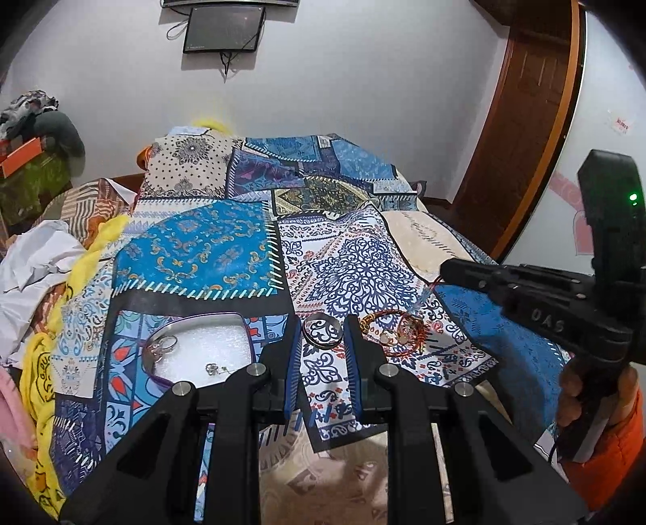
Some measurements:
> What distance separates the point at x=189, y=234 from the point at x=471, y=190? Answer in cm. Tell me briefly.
The distance separating the point at x=189, y=234 and the point at x=471, y=190 is roughly 221.9 centimetres.
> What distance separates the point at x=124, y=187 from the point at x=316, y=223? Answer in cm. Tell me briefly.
The distance separating the point at x=124, y=187 and the point at x=316, y=223 is roughly 84.0 centimetres.
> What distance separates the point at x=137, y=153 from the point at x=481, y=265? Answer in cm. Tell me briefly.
The distance separating the point at x=137, y=153 and the point at x=481, y=265 is roughly 165.1 centimetres.
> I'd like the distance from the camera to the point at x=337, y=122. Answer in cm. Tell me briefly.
From the lens, the point at x=337, y=122 is about 139.9 centimetres away.
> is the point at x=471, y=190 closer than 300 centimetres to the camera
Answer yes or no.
Yes
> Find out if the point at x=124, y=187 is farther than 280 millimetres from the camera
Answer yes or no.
Yes
